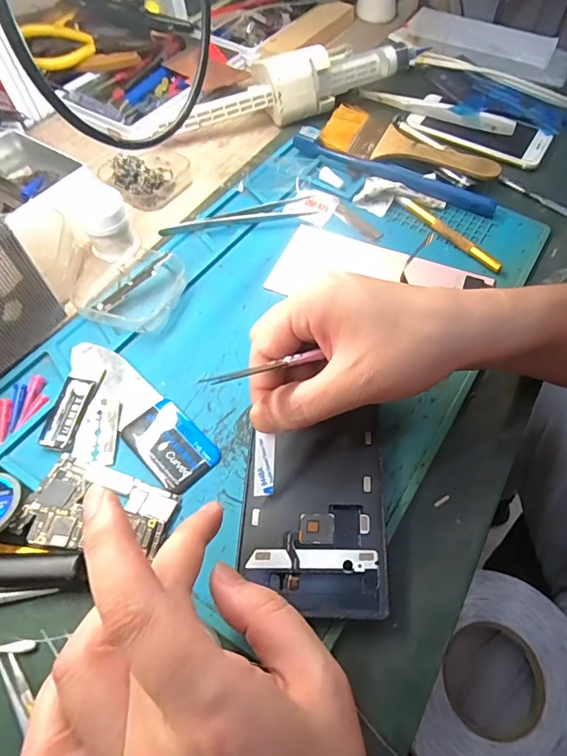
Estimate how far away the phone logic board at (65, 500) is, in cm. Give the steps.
Edges: (31, 493), (161, 544)
Physical size parallel to the image plane: about 7.4 cm
Apparent size = sqrt((161 - 31)^2 + (544 - 493)^2) = 140 px
Focal length: about 460 px
Distance from the camera = focal length * physical size / apparent size = 460 * 7.4 / 140 = 24.3 cm
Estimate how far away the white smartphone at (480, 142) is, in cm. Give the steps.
Edges: (405, 119), (540, 163)
Physical size parallel to the image plane: about 14.0 cm
Apparent size = sqrt((540 - 405)^2 + (163 - 119)^2) = 142 px
Distance from the camera = focal length * physical size / apparent size = 460 * 14.0 / 142 = 45.4 cm
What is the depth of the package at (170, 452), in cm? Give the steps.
Edges: (142, 413), (199, 479)
Physical size parallel to the image plane: about 5.0 cm
Apparent size = sqrt((199 - 142)^2 + (479 - 413)^2) = 87 px
Distance from the camera = focal length * physical size / apparent size = 460 * 5.0 / 87 = 26.4 cm
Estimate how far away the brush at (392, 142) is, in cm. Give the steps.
Edges: (320, 131), (502, 168)
Physical size parallel to the image plane: about 17.0 cm
Apparent size = sqrt((502 - 320)^2 + (168 - 131)^2) = 186 px
Distance from the camera = focal length * physical size / apparent size = 460 * 17.0 / 186 = 42.0 cm
